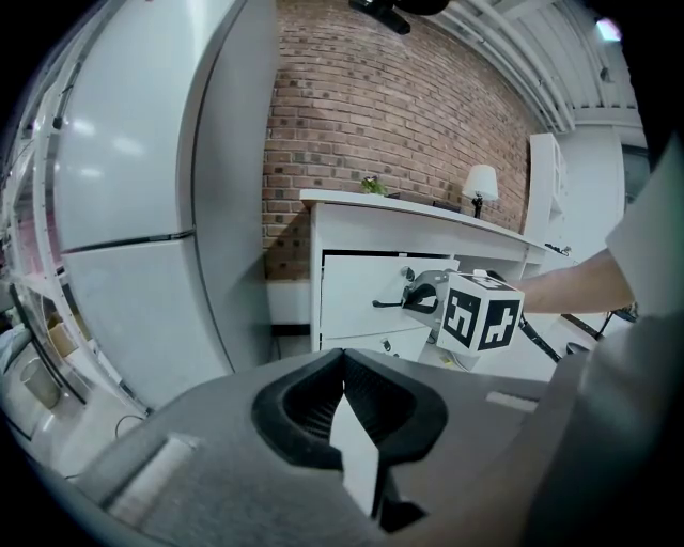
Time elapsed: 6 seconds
Depth estimate for the lamp at <480, 184>, please. Give it in cm.
65.5 cm
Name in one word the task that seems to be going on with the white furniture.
Opening
So how far away from us is the spot at pixel <462, 315> in this picture in cm?
14.1 cm
Roughly how far is the lamp at <480, 184> from the spot at pixel <250, 298> in the actual scene in cm?
122.8 cm
How far off is the spot at pixel <250, 298> from whoever took this picture in cm?
52.9 cm
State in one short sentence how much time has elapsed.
6 seconds have elapsed.
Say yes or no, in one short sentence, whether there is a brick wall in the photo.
Yes, there is a brick wall in the background.
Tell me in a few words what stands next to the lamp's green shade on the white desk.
The lampshade is white, not green.
